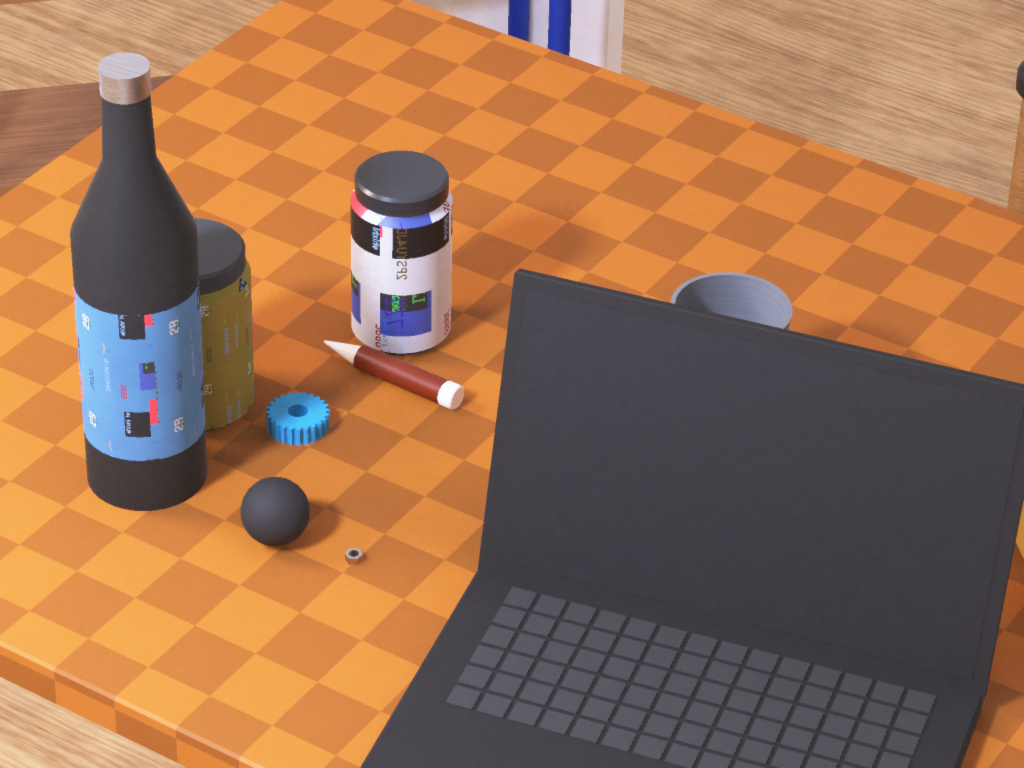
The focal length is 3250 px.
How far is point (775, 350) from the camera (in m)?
1.86
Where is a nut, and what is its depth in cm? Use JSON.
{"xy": [353, 556], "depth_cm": 200.0}
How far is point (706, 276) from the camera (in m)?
2.08
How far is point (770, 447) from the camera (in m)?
1.89
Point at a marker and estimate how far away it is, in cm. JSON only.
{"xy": [401, 374], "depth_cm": 212.7}
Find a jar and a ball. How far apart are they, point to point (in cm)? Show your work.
Jar: at (401, 252), depth ≈ 211.1 cm
Ball: at (275, 511), depth ≈ 197.8 cm
Offset in the image plane ≈ 17.8 cm
Depth offset = 211.1 - 197.8 = 13.3 cm
Straight-line distance = √(offset in the image plane² + depth offset²) = √(17.8² + 13.3²) = 22.2 cm
